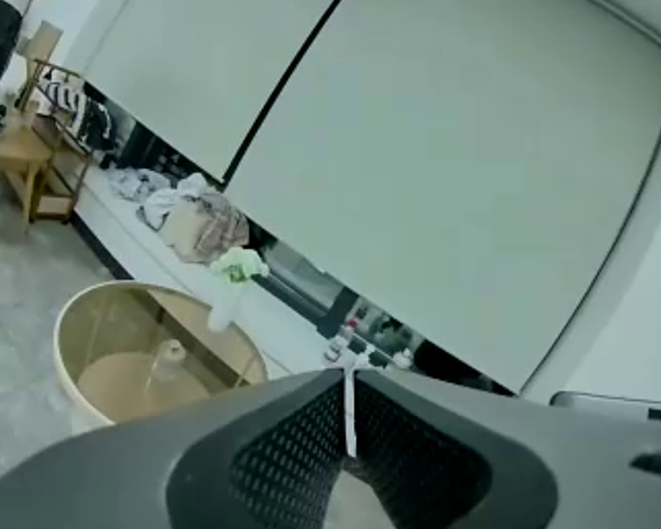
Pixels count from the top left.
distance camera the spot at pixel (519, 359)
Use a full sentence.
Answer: In camera coordinates, the spot at pixel (519, 359) has a depth of 1.28 m.
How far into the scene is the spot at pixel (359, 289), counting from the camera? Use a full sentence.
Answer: The distance from the camera to the spot at pixel (359, 289) is 1.44 m.
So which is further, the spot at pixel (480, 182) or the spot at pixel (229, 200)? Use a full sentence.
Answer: Of the spot at pixel (480, 182) and the spot at pixel (229, 200), the one sitting further away is the spot at pixel (229, 200).
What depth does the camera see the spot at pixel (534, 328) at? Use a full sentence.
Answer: The spot at pixel (534, 328) appears at a camera distance of 1.24 m.
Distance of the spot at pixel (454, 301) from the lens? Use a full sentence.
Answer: From where the picture was taken, the spot at pixel (454, 301) is about 1.33 m away.
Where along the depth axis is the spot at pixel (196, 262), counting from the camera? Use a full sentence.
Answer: Relative to the camera, the spot at pixel (196, 262) sits at a depth of 1.47 m.
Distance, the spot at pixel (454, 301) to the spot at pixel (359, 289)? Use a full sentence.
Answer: The spot at pixel (359, 289) lies at a distance from the spot at pixel (454, 301) of about 0.43 m.
